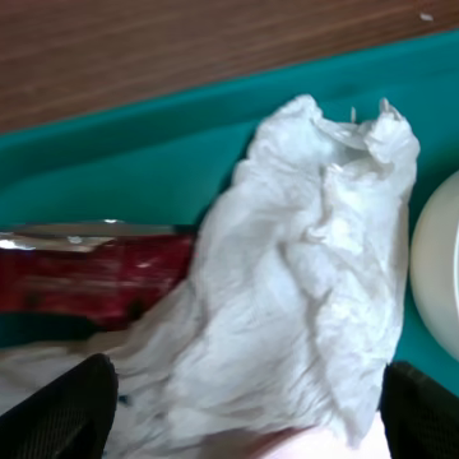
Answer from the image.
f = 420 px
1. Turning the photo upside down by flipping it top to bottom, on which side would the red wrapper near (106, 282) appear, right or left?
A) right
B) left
B
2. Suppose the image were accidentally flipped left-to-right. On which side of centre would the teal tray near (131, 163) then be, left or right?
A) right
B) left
A
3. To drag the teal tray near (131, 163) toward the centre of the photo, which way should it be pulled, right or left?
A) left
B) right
B
